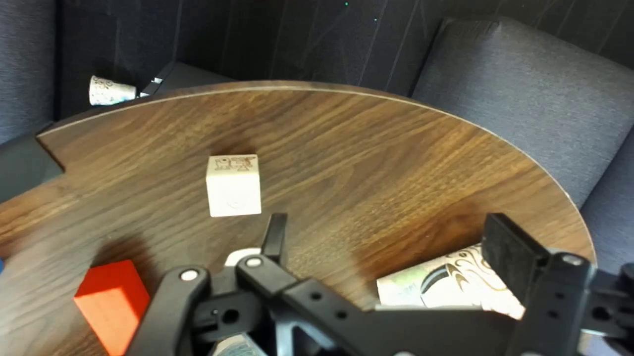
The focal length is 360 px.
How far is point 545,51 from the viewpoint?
104.7cm

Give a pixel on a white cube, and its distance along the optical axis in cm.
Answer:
[233, 193], 21.8 cm

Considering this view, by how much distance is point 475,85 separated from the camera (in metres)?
1.087

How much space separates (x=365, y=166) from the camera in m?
0.265

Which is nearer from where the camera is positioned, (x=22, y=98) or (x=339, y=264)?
(x=339, y=264)

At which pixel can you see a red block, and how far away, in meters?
(117,297), 0.233 meters

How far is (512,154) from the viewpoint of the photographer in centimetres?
28.9

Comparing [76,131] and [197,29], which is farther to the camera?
[197,29]

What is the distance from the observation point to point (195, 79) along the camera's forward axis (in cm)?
92.4

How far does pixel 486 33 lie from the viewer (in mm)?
1040

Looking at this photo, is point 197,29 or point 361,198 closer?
point 361,198

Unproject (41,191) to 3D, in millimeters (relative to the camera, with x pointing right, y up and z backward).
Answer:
(-172, -7, -225)

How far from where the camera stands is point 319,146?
249 mm

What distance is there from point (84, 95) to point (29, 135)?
1096mm

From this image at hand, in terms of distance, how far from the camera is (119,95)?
1.101 metres

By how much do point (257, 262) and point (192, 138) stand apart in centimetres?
14.0

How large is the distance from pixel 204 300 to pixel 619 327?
0.126 m

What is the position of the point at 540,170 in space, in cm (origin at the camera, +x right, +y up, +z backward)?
(18.4, 0.9, -30.4)

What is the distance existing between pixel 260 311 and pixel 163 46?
3.863 ft
